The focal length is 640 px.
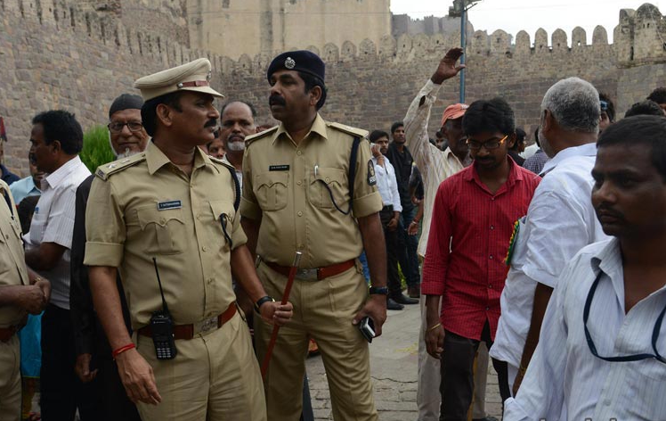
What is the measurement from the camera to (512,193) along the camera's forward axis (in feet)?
9.17

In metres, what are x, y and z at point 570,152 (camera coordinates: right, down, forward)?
(0.81, -0.20, 2.22)

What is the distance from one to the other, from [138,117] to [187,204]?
1332 mm

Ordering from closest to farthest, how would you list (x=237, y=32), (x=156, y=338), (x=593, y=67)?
(x=156, y=338) → (x=593, y=67) → (x=237, y=32)

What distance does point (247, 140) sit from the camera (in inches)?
118

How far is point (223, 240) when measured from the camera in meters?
2.41

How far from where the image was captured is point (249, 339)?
2.50 m

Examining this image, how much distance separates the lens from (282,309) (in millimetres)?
2514

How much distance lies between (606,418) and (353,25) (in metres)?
28.7

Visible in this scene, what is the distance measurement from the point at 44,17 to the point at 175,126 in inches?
555

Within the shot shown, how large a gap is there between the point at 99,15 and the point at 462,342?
2236 cm

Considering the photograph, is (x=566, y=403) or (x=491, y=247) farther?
(x=491, y=247)

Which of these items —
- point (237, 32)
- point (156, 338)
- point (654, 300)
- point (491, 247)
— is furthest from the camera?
point (237, 32)

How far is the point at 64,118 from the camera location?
3.16 meters

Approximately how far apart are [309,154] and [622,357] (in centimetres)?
174

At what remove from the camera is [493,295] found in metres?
2.75

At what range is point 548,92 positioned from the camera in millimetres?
2377

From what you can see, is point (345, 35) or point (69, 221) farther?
point (345, 35)

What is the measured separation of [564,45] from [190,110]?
1892 centimetres

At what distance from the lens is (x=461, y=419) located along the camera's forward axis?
2739mm

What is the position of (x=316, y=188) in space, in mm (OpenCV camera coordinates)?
(-73, -95, 2784)

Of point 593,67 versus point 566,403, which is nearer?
point 566,403

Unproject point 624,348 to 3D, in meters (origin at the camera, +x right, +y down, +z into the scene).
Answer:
(0.60, 0.28, 1.33)
